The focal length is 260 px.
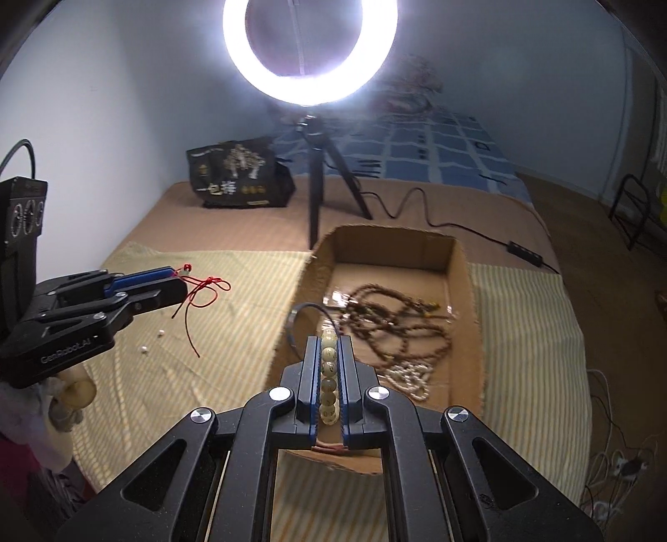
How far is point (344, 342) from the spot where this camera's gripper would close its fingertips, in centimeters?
2.0

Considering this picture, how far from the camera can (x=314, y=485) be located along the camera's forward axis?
17.7 centimetres

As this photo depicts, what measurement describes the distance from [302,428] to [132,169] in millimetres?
770

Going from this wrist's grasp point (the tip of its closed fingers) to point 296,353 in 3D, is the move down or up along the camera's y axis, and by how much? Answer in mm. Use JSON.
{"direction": "down", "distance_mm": 37}

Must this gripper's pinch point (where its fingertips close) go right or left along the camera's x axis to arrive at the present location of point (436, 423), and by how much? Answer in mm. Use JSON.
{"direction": "right", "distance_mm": 33}

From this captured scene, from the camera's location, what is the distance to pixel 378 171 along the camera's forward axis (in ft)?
1.92

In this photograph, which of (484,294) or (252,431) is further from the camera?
(484,294)

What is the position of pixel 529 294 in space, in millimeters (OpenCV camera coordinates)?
(279, 23, 275)

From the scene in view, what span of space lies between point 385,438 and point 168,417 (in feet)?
0.95

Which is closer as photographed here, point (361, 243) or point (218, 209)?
point (361, 243)

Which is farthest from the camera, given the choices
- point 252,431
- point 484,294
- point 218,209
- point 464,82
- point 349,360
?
point 464,82

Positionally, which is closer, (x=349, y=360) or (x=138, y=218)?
(x=349, y=360)

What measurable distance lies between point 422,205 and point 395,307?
24.7cm

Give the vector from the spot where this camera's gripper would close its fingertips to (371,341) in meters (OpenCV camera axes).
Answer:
(0.045, 0.032, 0.139)

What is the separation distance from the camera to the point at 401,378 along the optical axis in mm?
235

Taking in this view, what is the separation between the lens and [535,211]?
1.333ft

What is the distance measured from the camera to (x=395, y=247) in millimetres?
320

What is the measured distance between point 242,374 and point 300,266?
0.17 m

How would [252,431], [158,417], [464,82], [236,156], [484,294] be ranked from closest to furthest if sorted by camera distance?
[252,431] < [158,417] < [484,294] < [236,156] < [464,82]

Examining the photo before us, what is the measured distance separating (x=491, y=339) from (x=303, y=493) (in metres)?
0.26

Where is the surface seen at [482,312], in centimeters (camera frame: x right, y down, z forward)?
(19.1, 4.3, 27.5)

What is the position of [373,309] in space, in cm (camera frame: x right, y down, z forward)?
(5.2, 3.7, 29.4)

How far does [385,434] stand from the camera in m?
0.07

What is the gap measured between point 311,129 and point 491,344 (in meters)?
0.36

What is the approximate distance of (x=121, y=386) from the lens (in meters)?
0.26

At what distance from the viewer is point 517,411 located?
7.34 inches

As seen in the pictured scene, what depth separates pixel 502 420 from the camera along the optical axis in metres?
0.18
